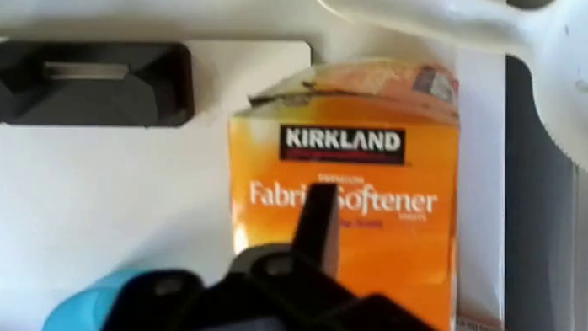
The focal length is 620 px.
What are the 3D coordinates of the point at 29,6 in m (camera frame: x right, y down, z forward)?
(-0.191, -0.117, 0.482)

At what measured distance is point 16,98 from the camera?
0.458 meters

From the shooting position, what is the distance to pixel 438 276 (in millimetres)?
285

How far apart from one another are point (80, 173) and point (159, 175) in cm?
6.2

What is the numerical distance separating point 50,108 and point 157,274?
1.329 ft

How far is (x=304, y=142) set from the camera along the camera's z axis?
286mm

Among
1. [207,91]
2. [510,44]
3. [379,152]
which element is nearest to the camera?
[379,152]

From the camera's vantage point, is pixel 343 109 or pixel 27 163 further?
pixel 27 163

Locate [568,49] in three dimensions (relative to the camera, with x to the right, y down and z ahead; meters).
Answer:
(0.193, -0.082, 0.411)

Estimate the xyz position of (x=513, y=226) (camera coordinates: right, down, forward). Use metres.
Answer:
(0.196, 0.055, 0.533)

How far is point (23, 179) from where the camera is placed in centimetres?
51.8

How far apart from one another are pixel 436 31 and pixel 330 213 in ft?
0.869

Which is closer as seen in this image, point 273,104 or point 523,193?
point 273,104

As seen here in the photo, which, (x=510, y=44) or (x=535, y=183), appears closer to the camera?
(x=510, y=44)

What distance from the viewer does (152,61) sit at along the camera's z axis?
0.455m

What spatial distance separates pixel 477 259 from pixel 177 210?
0.780 feet

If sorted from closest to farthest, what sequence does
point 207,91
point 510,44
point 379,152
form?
point 379,152, point 510,44, point 207,91

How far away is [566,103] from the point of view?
1.360 ft

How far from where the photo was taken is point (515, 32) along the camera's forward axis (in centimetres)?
36.3

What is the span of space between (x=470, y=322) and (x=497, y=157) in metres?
0.137

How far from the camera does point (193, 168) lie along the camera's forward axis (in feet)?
1.615

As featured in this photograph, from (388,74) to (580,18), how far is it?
16.2 cm

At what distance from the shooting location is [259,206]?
296 millimetres
